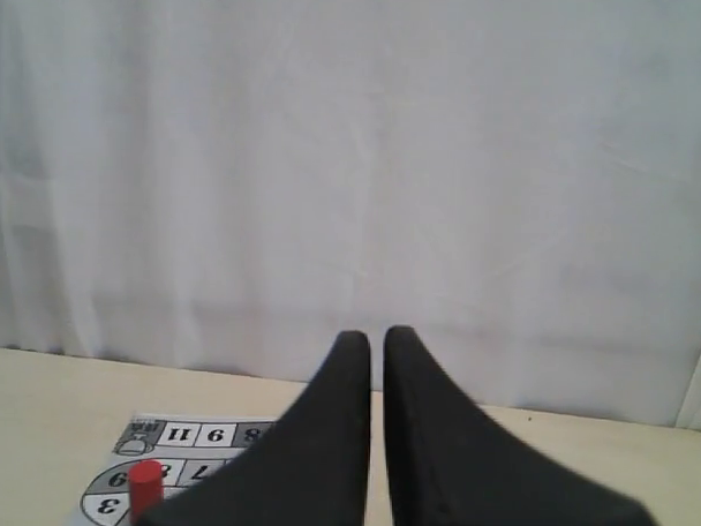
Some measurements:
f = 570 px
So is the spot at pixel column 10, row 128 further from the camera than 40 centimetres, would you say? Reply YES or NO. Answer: YES
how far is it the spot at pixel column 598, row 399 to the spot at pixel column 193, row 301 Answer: They're about 60.4 centimetres apart.
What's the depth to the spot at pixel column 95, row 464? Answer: About 69.4 centimetres from the camera.
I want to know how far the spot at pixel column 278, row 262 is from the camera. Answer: I'd estimate 81.4 centimetres.
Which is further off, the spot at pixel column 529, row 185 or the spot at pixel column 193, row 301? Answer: The spot at pixel column 193, row 301 is farther.
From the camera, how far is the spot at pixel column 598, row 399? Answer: The depth is 81.4 centimetres.
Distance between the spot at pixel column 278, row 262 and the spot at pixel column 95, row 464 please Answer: I'd say 33.4 centimetres.
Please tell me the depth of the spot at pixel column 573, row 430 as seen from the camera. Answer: I'd say 78.9 centimetres.
